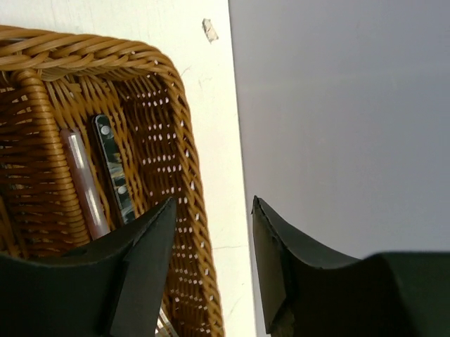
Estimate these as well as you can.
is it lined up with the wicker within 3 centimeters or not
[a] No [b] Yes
[a]
